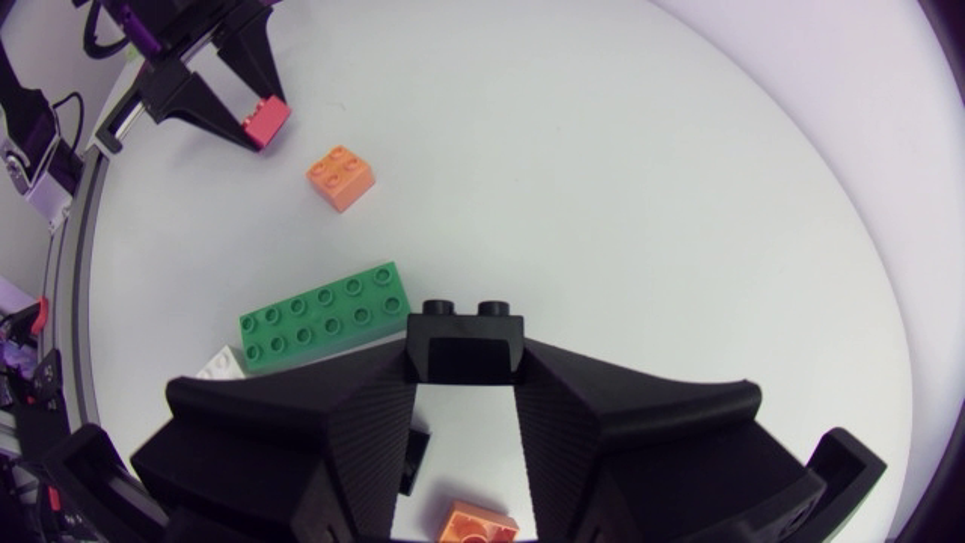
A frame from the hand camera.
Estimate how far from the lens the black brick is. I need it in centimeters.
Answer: 9.7 centimeters
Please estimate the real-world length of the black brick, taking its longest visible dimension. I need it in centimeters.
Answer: 3.4 centimeters
